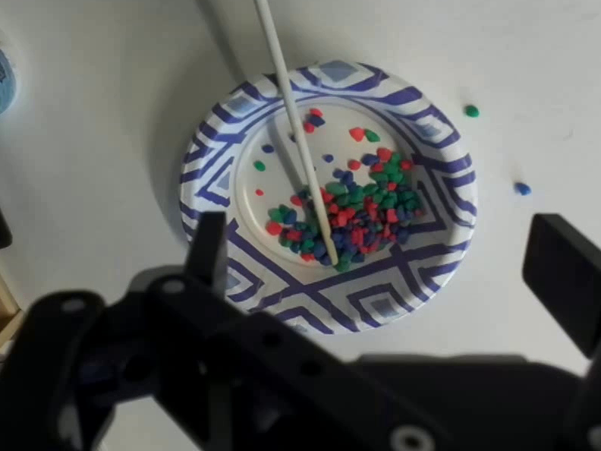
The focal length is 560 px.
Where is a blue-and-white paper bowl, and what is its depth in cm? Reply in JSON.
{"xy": [436, 133], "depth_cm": 25.9}
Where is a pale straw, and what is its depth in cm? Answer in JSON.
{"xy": [283, 83], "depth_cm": 25.4}
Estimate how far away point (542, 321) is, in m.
0.33
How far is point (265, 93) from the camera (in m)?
0.26
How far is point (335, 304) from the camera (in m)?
0.31
